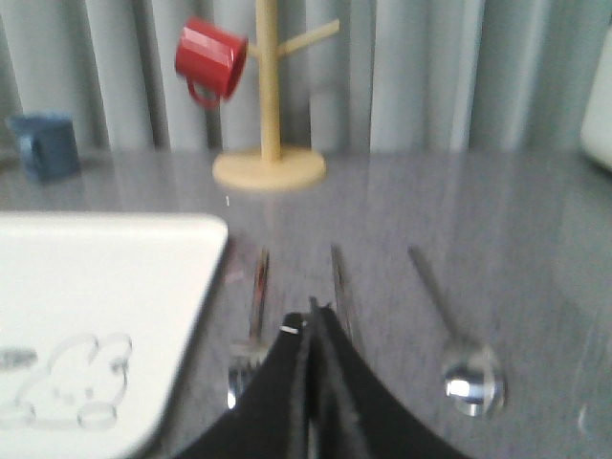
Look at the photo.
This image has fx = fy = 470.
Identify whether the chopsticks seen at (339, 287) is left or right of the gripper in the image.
Right, that's it.
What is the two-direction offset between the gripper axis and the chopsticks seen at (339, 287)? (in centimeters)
Move 2.4 centimeters to the right and 10.8 centimeters down.
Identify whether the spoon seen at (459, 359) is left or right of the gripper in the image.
Right, that's it.
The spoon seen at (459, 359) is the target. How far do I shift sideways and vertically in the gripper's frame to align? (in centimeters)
To center the spoon seen at (459, 359) on the tool axis, the gripper moves 9.3 centimeters to the right and 11.3 centimeters down.
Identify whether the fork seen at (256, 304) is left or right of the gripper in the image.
Left, that's it.
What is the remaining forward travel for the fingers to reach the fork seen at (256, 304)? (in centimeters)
20.5 centimeters.
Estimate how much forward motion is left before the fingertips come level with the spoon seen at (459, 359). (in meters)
Roughly 0.147 meters ahead of the tips.
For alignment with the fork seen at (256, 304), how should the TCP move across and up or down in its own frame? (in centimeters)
To line the gripper up with the fork seen at (256, 304) in its own frame, it should move 3.9 centimeters to the left and 11.0 centimeters down.
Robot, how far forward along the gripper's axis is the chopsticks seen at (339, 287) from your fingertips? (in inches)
Around 8.9 inches to go.
